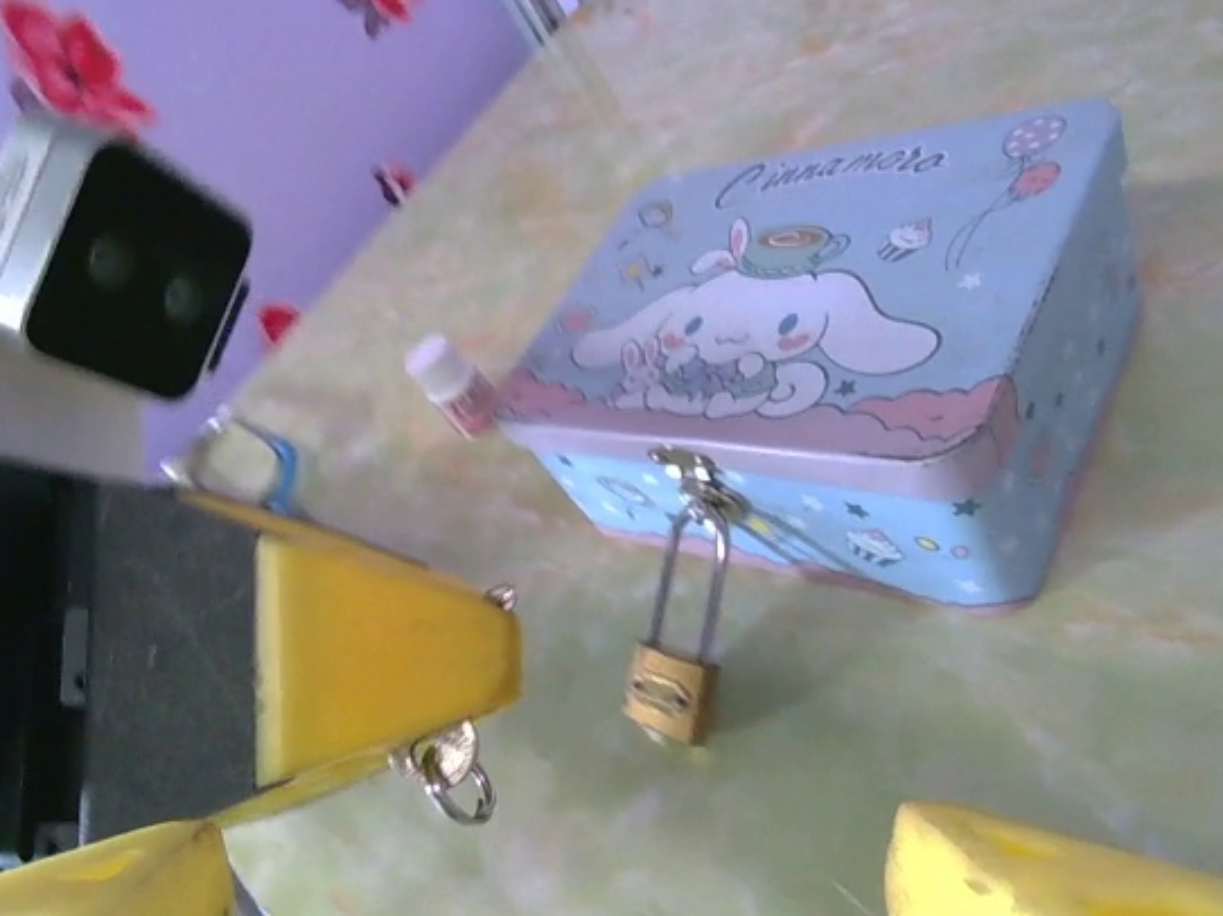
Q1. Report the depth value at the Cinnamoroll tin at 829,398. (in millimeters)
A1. Depth: 231 mm.

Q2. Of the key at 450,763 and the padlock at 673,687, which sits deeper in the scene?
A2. The padlock is further away.

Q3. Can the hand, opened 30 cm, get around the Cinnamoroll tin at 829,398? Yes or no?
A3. Yes

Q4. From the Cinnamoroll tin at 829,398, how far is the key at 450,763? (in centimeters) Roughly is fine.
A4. Looks like 14 cm.

